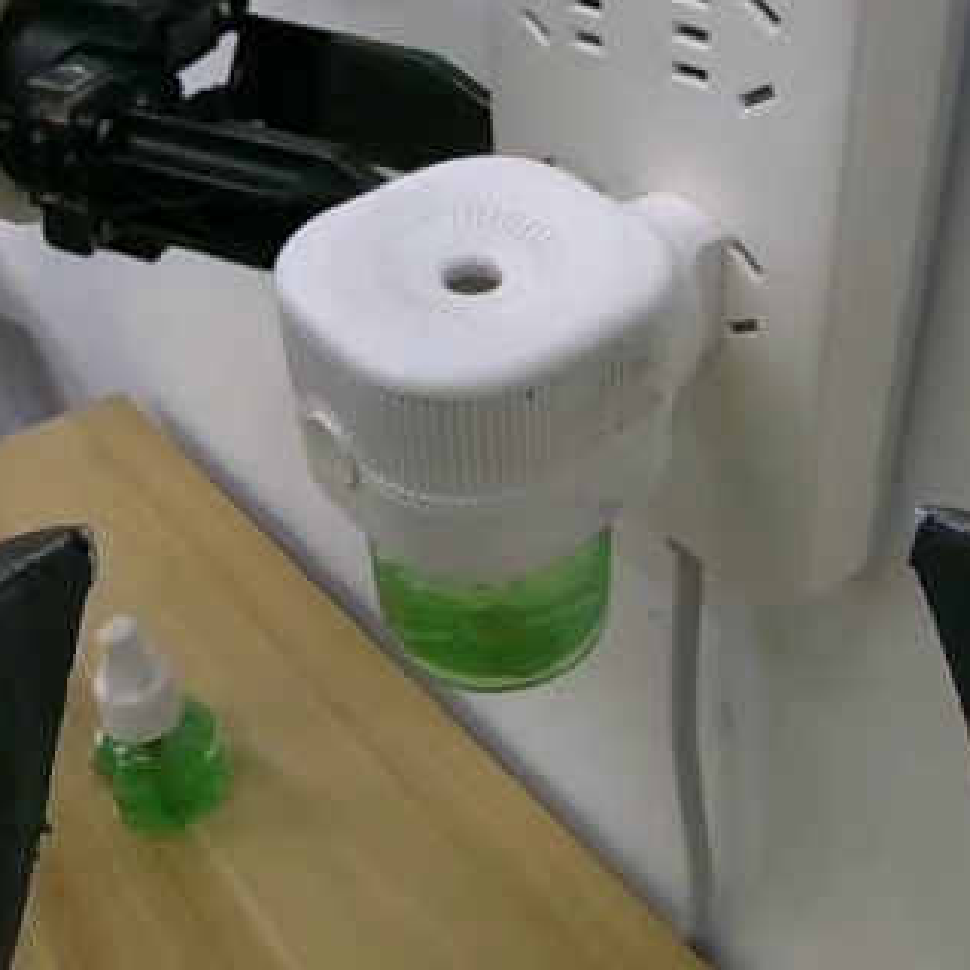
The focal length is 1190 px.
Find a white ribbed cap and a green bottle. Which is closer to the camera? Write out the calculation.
White ribbed cap: pixel (488, 357), depth ≈ 14.3 cm
Green bottle: pixel (156, 746), depth ≈ 40.3 cm
Depths: 14.3 < 40.3
Closer: white ribbed cap
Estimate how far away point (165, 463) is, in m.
0.622
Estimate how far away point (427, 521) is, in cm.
15.6
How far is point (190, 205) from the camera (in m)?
0.217
